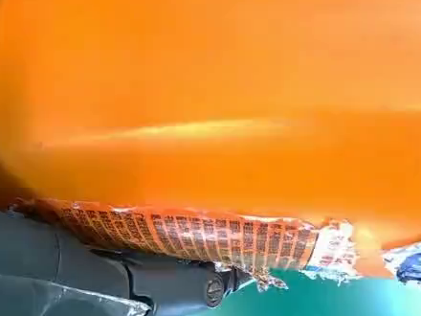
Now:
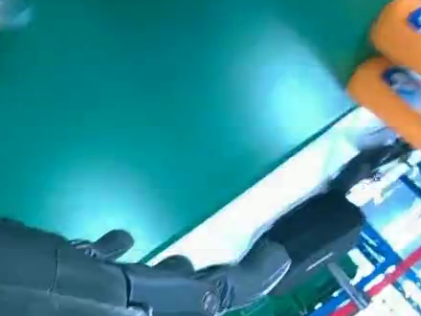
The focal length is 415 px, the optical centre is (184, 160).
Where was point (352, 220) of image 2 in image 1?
out of view
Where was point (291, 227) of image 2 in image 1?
out of view
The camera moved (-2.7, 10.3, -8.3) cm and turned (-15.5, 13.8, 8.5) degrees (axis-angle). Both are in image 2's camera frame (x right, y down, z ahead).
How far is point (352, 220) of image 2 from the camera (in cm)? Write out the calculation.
Same point in image 1: out of view, so can't triangulate
Estimated depth: about 89.5 cm
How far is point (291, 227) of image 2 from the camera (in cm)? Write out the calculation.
Same point in image 1: out of view, so can't triangulate
Estimated depth: about 89.9 cm
